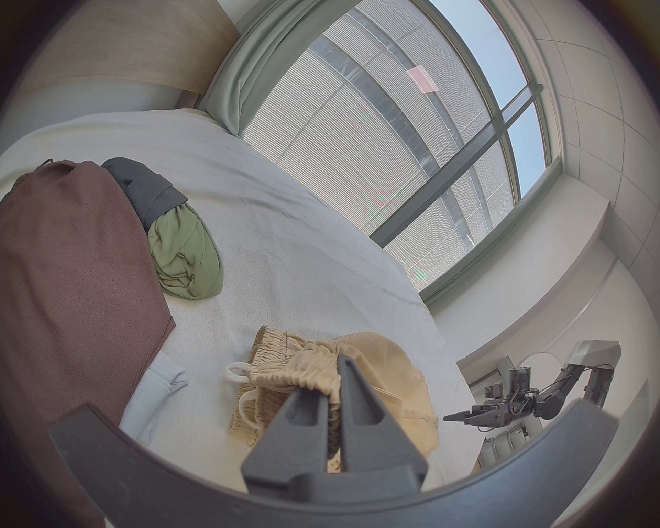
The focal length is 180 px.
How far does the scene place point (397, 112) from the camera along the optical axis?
0.926 meters

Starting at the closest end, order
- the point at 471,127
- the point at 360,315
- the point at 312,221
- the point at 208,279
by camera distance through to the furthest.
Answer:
1. the point at 208,279
2. the point at 360,315
3. the point at 312,221
4. the point at 471,127

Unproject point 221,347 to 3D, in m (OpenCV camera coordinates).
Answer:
(-0.126, 0.097, 0.177)

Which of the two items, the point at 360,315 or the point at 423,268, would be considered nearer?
the point at 360,315

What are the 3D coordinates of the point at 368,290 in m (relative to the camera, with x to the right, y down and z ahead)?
(0.133, 0.090, 0.601)

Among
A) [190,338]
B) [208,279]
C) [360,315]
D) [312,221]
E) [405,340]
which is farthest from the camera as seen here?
[312,221]

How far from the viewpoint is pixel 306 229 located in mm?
577

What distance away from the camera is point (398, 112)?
3.041 ft

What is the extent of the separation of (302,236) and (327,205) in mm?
650

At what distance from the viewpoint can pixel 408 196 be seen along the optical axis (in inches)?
53.74

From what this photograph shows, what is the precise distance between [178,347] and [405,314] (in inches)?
30.86

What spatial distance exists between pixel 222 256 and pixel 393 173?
4.398ft

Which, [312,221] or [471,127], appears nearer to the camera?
[312,221]

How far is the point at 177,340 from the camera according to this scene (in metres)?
0.144

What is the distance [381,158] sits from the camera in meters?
1.135

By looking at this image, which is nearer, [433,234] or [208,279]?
[208,279]

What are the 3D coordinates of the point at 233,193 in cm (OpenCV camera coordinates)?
(-23.9, -17.6, 39.3)

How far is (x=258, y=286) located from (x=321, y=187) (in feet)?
3.570

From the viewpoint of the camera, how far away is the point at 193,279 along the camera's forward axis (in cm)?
18.5

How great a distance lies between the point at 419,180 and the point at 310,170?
0.888 m

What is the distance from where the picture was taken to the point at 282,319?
0.888ft

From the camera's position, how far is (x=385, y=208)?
4.606 ft

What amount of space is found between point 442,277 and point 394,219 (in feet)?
3.061
